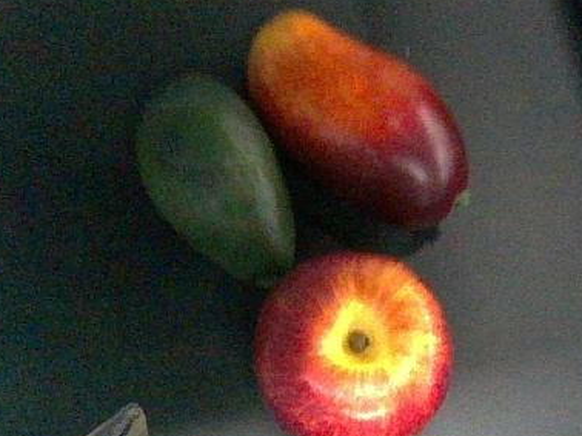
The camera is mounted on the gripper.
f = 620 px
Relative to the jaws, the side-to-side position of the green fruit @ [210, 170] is 65 millimetres left.
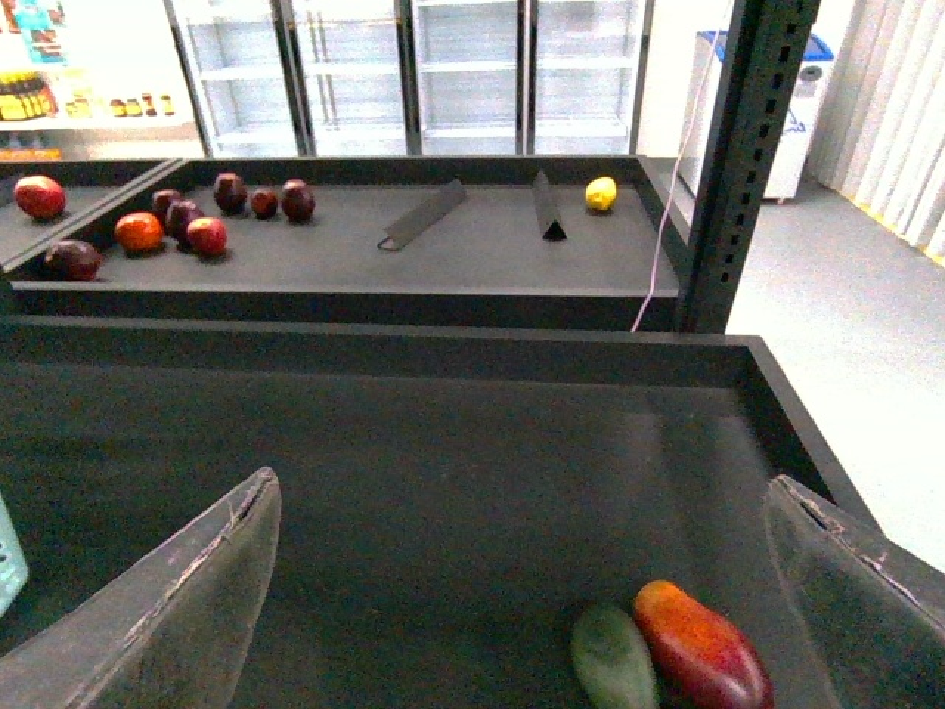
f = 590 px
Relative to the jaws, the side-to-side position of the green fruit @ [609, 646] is 95 millimetres right.
